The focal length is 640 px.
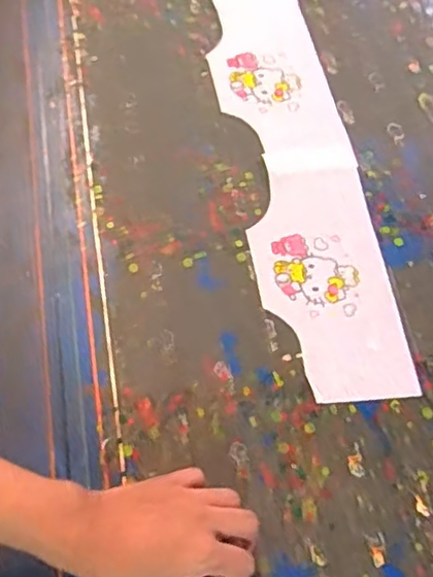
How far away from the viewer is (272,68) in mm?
796

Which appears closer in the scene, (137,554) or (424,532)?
(137,554)

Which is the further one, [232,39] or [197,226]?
[232,39]

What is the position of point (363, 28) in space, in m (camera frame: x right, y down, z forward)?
(0.187, -0.340, 0.848)

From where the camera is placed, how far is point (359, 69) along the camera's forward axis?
817mm

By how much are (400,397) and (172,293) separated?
0.782 ft

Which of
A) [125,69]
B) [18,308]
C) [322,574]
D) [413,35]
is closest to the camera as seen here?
[322,574]

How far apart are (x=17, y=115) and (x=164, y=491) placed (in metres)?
0.464

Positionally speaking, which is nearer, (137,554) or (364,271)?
(137,554)

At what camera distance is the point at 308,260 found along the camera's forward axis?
0.690 metres

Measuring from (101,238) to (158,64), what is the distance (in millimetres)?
252

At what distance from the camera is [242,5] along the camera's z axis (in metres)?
0.834

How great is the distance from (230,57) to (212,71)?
3.3 cm

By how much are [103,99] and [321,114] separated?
260 mm

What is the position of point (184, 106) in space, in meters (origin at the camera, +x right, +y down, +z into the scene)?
(-0.040, -0.218, 0.753)

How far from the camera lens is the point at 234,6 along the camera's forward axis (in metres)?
0.832

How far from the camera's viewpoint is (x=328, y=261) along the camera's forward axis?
27.28 inches

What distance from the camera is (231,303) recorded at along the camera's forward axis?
65.5 cm

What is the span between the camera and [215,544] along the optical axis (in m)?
0.491

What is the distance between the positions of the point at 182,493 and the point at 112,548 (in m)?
0.073

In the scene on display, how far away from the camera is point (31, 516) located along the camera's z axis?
0.454 m

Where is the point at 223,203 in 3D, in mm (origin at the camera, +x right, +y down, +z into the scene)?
(5, -94, 702)

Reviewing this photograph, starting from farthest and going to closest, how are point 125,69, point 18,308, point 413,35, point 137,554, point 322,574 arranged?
point 413,35 → point 125,69 → point 18,308 → point 322,574 → point 137,554
